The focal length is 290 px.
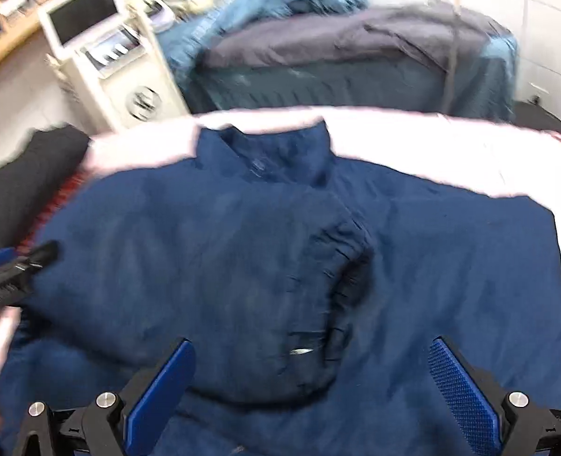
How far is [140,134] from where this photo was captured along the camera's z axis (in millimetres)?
531

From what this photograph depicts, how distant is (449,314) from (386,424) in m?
0.07

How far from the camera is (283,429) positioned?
12.5 cm

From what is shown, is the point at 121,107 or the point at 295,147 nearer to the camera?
the point at 295,147

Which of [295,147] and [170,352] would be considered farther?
[295,147]

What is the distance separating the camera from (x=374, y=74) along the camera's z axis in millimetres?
653

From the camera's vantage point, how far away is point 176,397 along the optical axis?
0.281 feet

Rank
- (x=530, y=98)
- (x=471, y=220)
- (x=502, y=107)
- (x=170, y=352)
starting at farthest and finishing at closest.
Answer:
(x=530, y=98) → (x=502, y=107) → (x=471, y=220) → (x=170, y=352)

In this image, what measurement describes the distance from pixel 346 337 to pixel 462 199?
0.411 feet

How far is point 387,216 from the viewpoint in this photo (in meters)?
0.18

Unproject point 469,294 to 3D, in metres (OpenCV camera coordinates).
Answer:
(0.110, 0.038, 0.138)

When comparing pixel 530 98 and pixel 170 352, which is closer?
pixel 170 352

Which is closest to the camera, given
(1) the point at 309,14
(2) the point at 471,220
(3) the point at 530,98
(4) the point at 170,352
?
(4) the point at 170,352

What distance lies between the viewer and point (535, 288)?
0.12m

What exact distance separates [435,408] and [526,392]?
0.05 m

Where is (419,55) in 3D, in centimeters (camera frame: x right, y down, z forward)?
(31.0, -41.8, 52.8)

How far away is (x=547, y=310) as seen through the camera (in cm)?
10.7

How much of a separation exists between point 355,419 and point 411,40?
720 mm

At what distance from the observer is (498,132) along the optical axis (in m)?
0.30

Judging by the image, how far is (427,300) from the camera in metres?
0.15

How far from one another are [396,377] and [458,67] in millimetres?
704

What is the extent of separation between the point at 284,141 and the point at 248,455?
0.30 metres

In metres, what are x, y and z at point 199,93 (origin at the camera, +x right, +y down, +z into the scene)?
(-0.424, -0.686, 1.309)
